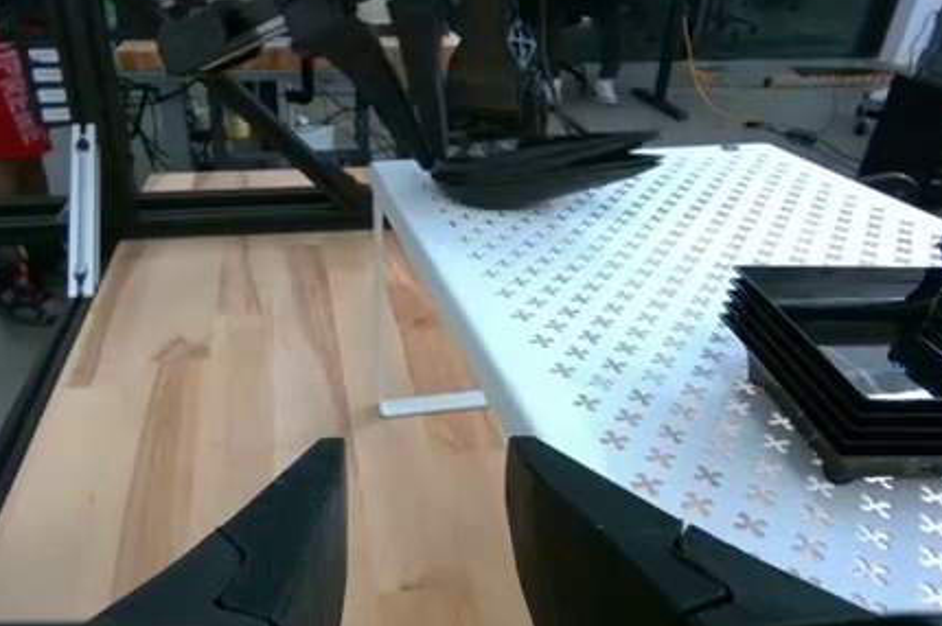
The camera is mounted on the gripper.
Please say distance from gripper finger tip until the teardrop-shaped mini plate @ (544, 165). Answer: 221 mm
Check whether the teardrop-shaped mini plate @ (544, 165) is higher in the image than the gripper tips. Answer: yes
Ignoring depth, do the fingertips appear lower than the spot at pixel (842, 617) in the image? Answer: no
